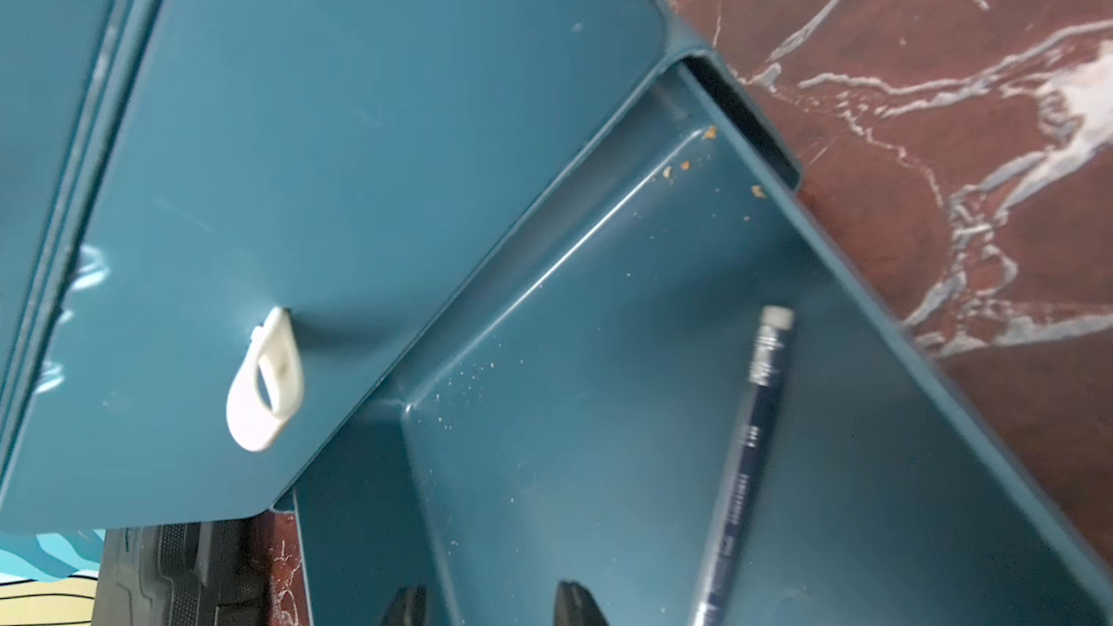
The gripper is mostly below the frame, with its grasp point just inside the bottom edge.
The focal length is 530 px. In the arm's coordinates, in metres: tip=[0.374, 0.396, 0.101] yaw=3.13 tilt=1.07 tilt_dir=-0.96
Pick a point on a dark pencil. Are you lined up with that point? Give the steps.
Dark pencil: pixel (734, 491)
Where the gripper would land, going straight down: (697, 578)
Gap right in the picture: about 0.014 m
Gap up in the picture: about 0.021 m
Picture right, in the arm's axes = (cos(yaw), sin(yaw)) = (cos(3.13), sin(3.13)) = (-1.000, 0.012)
Picture up, in the arm's axes = (-sin(yaw), cos(yaw)) = (-0.012, -1.000)
Move = gap right * picture right + gap up * picture up = 0.014 * (-1.000, 0.012) + 0.021 * (-0.012, -1.000) = (-0.014, -0.021) m
New position = tip + move = (0.374, 0.396) + (-0.014, -0.021) = (0.360, 0.375) m
Distance to move = sqrt((-0.014)^2 + (-0.021)^2) = 0.025 m
Lined up (within 0.02 m)? 0.025 >= 0.02, so no
